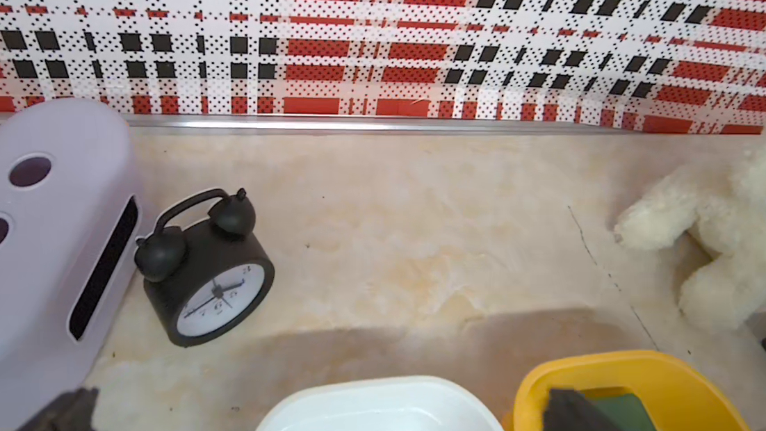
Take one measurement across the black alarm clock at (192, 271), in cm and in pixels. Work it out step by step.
Physical size ≈ 8.1 cm
Endpoints: (147, 293), (258, 241)
Size in the image = √((258 - 147)² + (293 - 241)²) = 123 px
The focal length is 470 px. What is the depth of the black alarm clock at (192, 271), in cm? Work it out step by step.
Distance from the camera = focal length × physical size / size in the image = 470 × 8.1 / 123 = 31.0 cm
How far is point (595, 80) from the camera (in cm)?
59.1
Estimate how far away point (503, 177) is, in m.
0.515
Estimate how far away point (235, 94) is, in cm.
54.8
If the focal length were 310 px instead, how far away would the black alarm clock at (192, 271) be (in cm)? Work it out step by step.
Distance from the camera = focal length × physical size / size in the image = 310 × 8.1 / 123 = 20.4 cm
